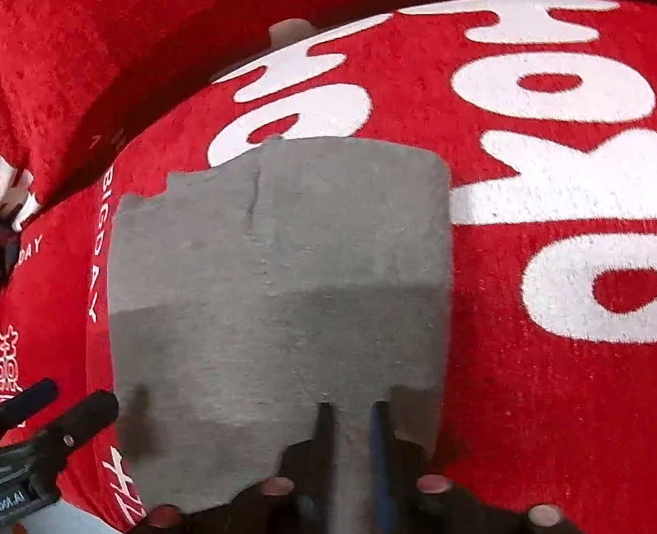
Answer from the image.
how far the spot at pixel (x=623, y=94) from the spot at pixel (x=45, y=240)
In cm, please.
~71.8 cm
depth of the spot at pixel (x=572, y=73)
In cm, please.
~19.1 cm
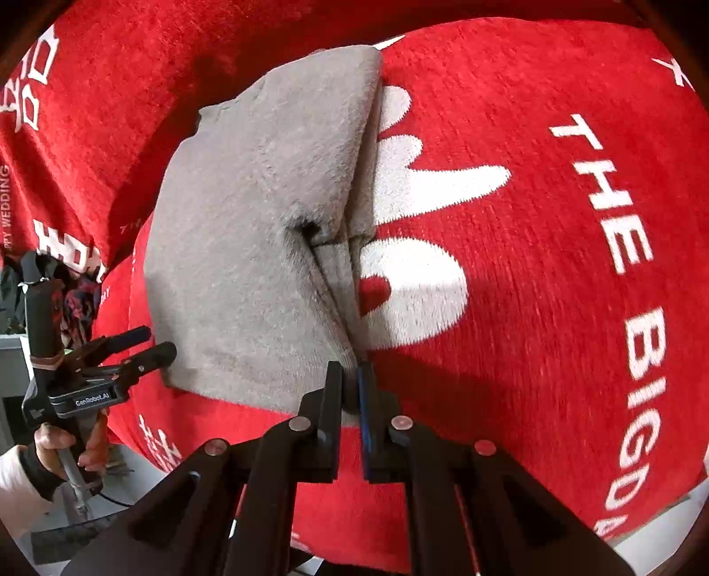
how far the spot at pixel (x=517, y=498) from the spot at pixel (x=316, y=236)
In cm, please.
~15.0 cm
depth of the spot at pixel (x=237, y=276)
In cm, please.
~17.8 cm
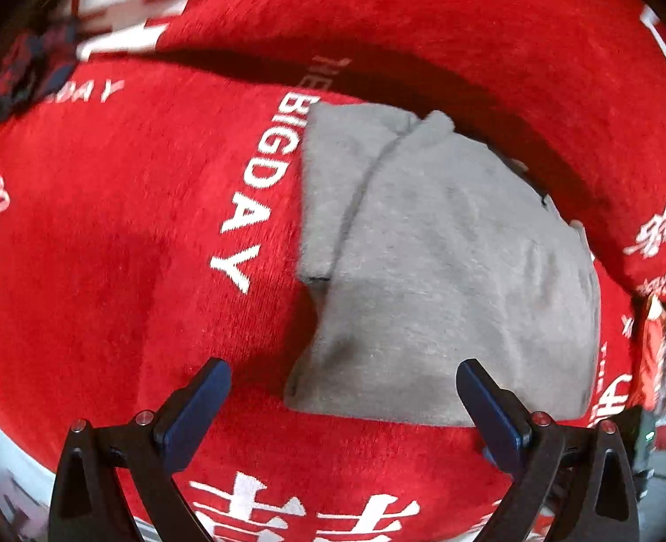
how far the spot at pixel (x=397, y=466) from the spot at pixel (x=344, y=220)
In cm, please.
~17.0 cm
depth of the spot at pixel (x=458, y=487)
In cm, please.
~15.2 cm
